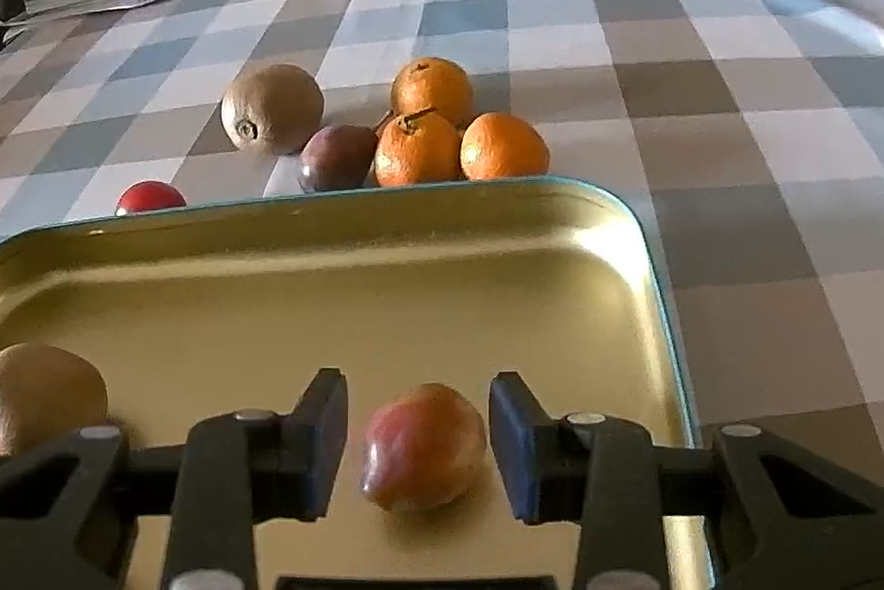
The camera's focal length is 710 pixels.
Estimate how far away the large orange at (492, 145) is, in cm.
31.7
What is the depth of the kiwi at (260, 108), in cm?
37.6
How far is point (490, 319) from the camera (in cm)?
26.4
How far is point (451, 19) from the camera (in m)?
0.494
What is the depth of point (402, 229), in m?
0.292
